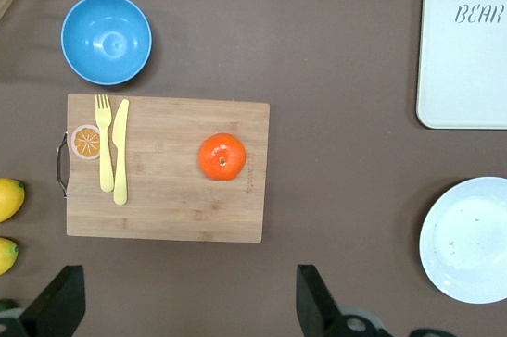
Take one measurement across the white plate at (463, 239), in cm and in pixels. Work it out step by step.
Real size ≈ 21.2 cm
Opposite edges: (463, 182), (463, 301)
Size in pixels = 301 − 182 = 119 px
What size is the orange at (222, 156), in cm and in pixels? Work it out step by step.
Real size ≈ 7.2 cm
Opposite edges: (198, 156), (246, 156)
Size in pixels = 246 − 198 = 48 px
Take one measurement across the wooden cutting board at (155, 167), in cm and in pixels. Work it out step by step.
Real size ≈ 32.4 cm
Opposite edges: (70, 164), (265, 173)
Size in pixels = √((265 − 70)² + (173 − 164)²) = 195 px
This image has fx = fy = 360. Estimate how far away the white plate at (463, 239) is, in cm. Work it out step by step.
Distance from the camera = focal length × real size ÷ size in pixels = 360 × 21.2 ÷ 119 = 64.1 cm
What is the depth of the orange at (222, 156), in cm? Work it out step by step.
Distance from the camera = focal length × real size ÷ size in pixels = 360 × 7.2 ÷ 48 = 54.0 cm
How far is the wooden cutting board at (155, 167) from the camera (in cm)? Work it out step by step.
Distance from the camera = focal length × real size ÷ size in pixels = 360 × 32.4 ÷ 195 = 59.8 cm
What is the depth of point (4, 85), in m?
0.587
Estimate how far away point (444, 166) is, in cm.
62.4
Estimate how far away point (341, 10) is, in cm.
59.6
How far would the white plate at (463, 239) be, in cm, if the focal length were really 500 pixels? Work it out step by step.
Distance from the camera = focal length × real size ÷ size in pixels = 500 × 21.2 ÷ 119 = 89.1 cm
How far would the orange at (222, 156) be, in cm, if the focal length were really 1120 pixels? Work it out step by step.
Distance from the camera = focal length × real size ÷ size in pixels = 1120 × 7.2 ÷ 48 = 168.0 cm
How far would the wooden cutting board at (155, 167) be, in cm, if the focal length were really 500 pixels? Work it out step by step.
Distance from the camera = focal length × real size ÷ size in pixels = 500 × 32.4 ÷ 195 = 83.1 cm
